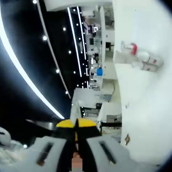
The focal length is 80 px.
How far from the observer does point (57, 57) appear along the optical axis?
10.307 feet

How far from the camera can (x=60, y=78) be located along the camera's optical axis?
3.652 metres

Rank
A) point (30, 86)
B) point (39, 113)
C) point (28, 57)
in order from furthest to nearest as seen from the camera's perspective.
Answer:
point (39, 113) → point (28, 57) → point (30, 86)

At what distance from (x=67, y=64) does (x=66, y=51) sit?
83.2cm

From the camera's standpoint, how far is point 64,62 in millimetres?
3856

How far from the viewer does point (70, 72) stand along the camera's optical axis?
15.362 ft

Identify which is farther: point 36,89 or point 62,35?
point 62,35

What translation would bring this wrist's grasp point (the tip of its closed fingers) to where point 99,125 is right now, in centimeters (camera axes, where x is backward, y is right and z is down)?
(-43.4, 13.0, 28.0)

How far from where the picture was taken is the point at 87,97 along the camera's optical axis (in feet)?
15.768

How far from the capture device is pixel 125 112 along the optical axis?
49.1 cm

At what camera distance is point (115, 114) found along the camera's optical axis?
1.833 metres

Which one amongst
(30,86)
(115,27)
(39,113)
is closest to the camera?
(115,27)

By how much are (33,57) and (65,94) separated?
9.563 feet

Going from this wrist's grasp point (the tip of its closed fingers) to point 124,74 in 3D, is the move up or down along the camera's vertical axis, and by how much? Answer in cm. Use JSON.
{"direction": "up", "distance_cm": 15.7}

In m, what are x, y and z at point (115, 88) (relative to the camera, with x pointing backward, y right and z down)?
(-3.501, 1.442, 0.115)

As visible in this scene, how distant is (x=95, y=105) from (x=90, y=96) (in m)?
0.685

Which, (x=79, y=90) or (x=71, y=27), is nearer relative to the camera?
(x=71, y=27)

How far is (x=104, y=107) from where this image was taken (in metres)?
2.000

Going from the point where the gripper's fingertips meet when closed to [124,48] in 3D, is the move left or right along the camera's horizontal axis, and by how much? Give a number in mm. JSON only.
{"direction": "right", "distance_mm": 133}

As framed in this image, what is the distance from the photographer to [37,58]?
6.626 feet

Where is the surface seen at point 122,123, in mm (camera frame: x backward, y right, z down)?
(-498, 300, 292)

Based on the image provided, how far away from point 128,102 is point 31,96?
2.582 metres

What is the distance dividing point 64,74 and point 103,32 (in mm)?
2902

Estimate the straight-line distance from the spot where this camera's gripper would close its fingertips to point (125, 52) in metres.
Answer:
0.231

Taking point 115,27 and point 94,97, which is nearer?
point 115,27

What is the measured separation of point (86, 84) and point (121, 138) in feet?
18.593

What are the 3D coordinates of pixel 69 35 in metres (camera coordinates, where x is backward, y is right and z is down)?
(-3.820, -0.917, -3.200)
